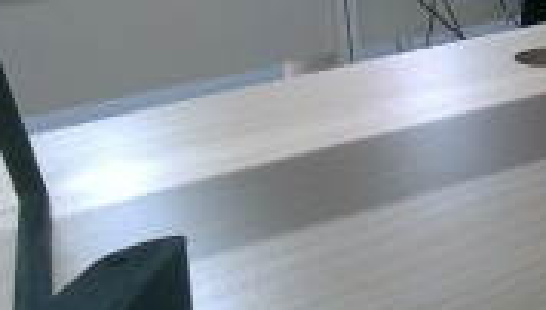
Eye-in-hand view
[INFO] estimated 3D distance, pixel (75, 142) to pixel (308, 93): 17.0 cm
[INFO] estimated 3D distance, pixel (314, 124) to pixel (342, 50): 97.4 cm
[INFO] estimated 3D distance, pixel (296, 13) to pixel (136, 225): 105.8 cm
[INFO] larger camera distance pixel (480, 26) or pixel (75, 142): pixel (480, 26)
